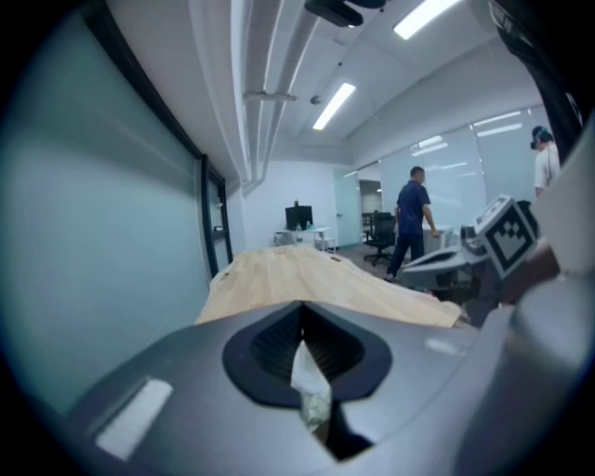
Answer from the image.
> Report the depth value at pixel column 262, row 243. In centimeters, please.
317.9
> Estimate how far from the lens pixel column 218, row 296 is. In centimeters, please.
49.2
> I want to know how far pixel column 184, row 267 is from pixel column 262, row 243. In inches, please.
91.4
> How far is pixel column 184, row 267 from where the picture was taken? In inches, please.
33.8
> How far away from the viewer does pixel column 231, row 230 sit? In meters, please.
2.146
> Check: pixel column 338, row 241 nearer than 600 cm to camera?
yes
